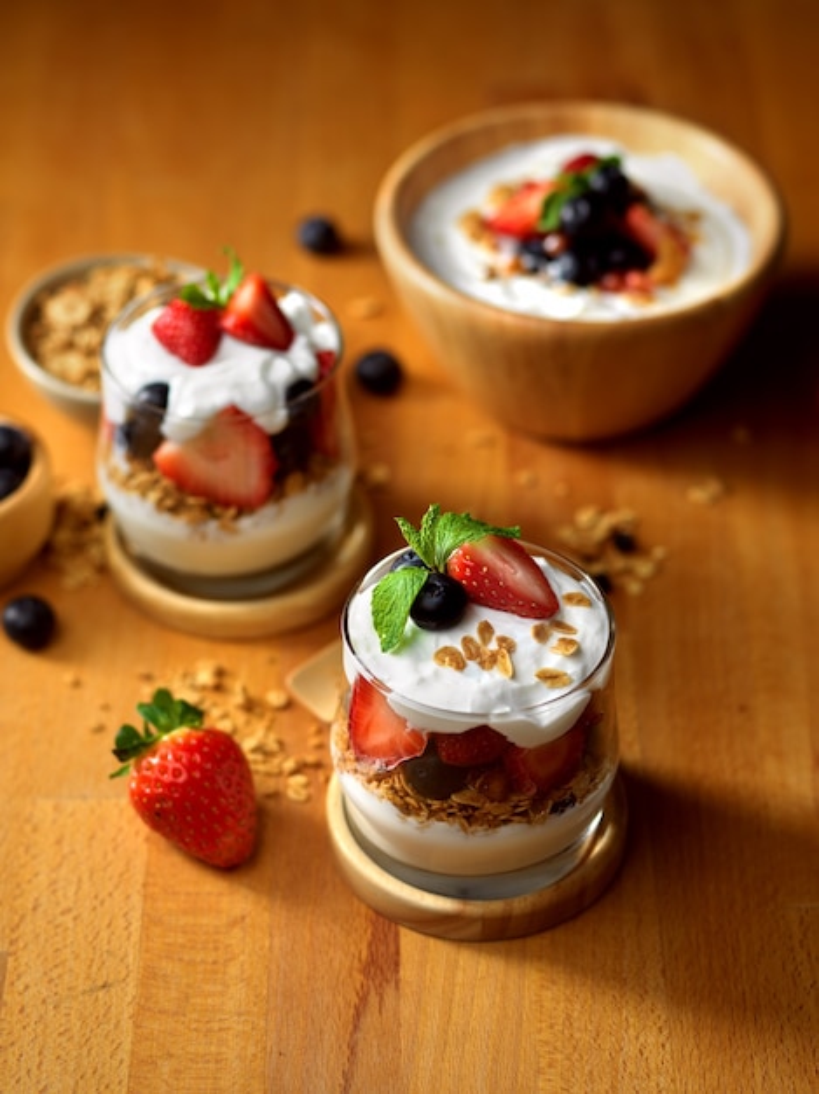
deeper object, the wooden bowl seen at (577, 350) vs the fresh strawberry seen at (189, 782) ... The wooden bowl.
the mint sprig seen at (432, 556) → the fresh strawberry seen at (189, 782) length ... 10.0 cm.
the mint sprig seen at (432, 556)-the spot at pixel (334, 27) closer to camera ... The mint sprig seen at (432, 556).
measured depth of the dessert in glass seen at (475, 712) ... 64.5 cm.
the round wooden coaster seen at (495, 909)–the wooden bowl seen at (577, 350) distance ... 21.1 cm.
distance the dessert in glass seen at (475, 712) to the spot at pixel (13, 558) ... 22.4 cm.
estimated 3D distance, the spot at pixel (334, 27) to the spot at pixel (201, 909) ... 51.3 cm.
